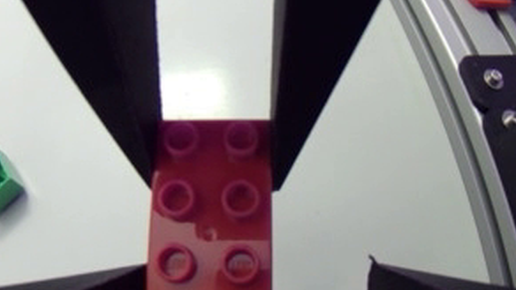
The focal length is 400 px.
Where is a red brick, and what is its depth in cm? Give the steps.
Location: (212, 241)
Edge pixels: (149, 240), (271, 240)
Apparent span = 271 - 149 = 122 px
Actual span ≈ 3.0 cm
Distance from the camera = focal length · actual span / apparent span = 400 · 3.0 / 122 = 9.8 cm
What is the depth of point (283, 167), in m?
0.105
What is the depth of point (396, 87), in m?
0.264
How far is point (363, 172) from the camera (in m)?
0.239
